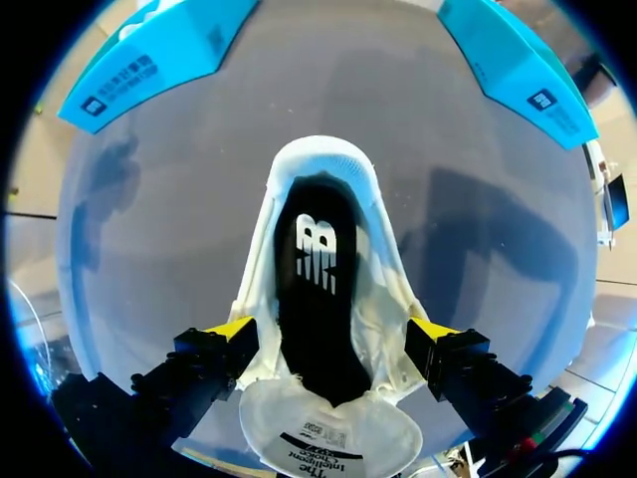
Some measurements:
(1) How far does the camera sit from the surface at (270, 91)?
Solution: It's roughly 18.6cm from the lens.
(2) How far is the surface at (167, 291) from me, looking through this camera?
Solution: 18.0cm.
(3) Tell me the distance between the surface at (189, 166) and the surface at (484, 239).
Solution: approx 34.9cm
(4) Distance between the surface at (215, 137) and the surface at (270, 91) please
Solution: Somewhere around 8.3cm.
